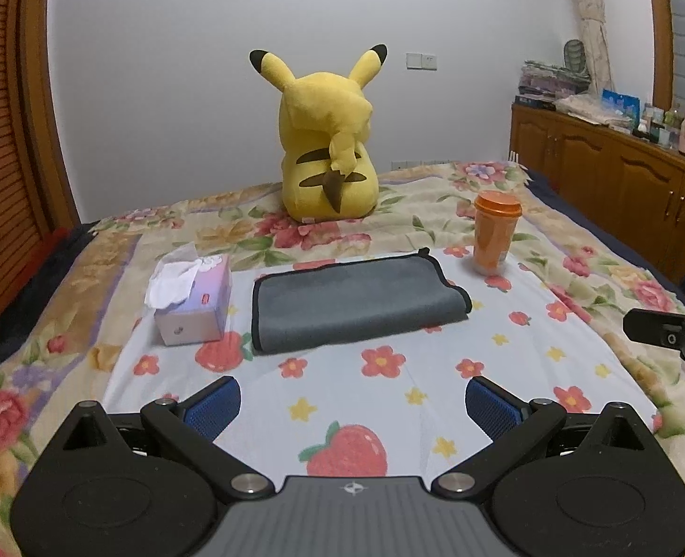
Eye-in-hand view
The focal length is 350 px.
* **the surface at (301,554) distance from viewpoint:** 1.6 in
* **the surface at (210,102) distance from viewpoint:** 58.4 in
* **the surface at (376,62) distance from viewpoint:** 31.3 in
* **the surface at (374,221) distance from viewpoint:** 31.6 in
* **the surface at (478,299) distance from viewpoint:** 20.4 in
